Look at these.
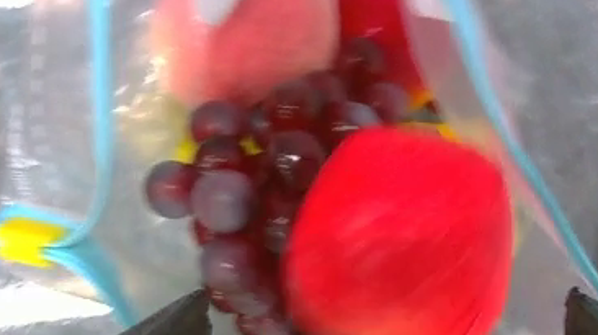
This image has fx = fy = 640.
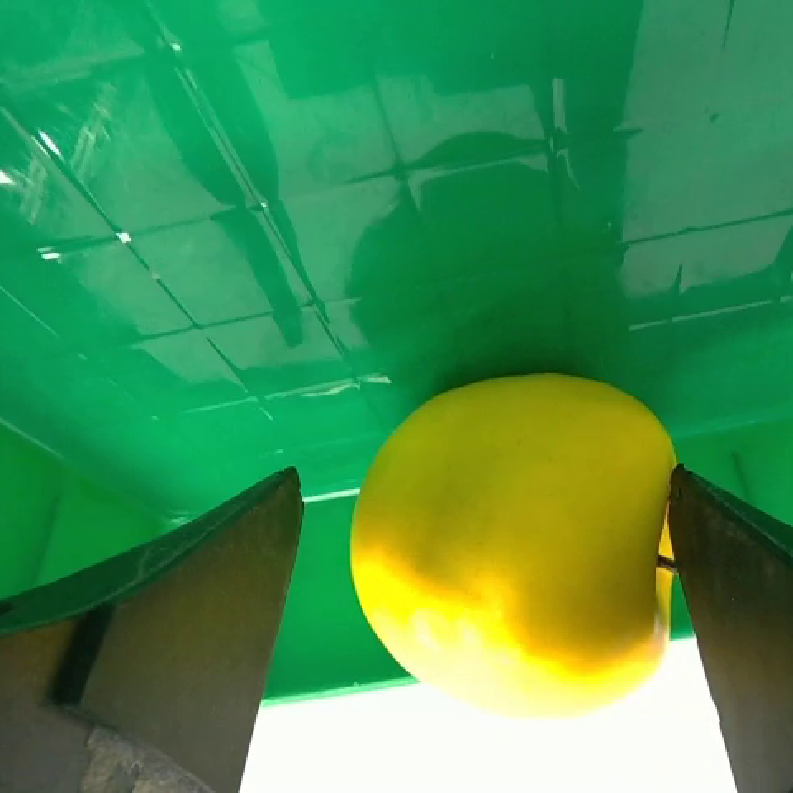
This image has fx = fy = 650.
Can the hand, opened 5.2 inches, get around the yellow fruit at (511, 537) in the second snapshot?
yes
